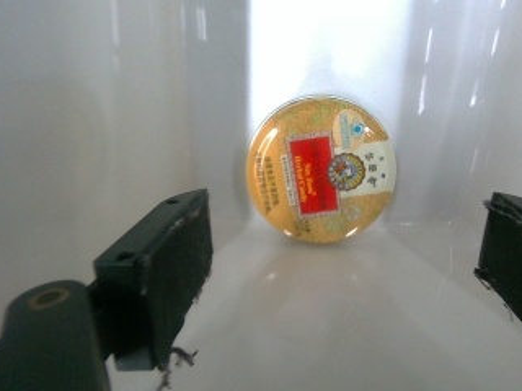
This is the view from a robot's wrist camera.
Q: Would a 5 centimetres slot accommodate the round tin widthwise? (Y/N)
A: N.
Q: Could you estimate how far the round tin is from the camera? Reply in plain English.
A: The range from the camera to the round tin is 16.2 centimetres.
